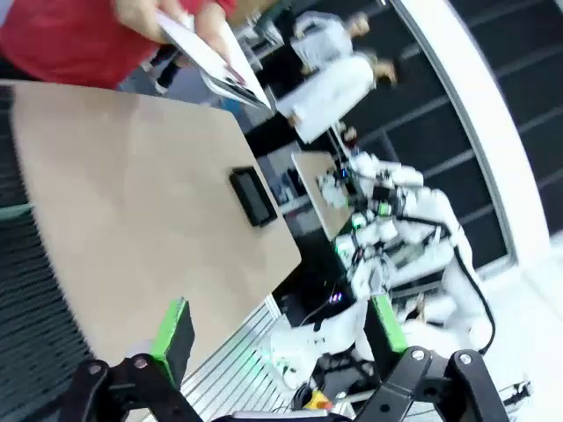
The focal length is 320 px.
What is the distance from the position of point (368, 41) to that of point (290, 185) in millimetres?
3248

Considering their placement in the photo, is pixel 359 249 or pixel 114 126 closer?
pixel 114 126

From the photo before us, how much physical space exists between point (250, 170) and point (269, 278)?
0.342 metres

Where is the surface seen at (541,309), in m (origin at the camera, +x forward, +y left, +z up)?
(2.799, -3.138, -1.136)

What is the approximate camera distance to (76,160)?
0.460 m

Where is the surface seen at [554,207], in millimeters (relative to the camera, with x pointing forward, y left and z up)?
(3636, -4242, 122)

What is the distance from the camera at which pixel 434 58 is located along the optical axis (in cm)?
378.3

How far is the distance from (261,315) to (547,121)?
5.022m

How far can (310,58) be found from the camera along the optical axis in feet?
9.504

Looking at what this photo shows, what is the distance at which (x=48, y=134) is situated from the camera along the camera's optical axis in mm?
419

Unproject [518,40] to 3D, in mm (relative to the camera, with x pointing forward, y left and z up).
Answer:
(3252, -3536, 2621)

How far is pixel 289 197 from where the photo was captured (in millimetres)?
2258

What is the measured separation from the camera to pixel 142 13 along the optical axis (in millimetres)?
378

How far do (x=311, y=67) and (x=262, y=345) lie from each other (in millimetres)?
2747

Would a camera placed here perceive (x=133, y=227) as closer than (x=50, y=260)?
No

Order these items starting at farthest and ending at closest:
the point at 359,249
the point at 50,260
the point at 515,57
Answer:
1. the point at 515,57
2. the point at 359,249
3. the point at 50,260

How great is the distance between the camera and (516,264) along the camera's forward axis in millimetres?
3886

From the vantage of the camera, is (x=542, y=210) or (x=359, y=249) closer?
(x=359, y=249)

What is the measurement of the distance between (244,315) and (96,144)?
489 millimetres

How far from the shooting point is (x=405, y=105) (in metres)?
4.258

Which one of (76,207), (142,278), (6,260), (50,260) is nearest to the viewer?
(6,260)

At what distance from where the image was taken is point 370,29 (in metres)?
4.059

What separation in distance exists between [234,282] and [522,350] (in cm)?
350.2
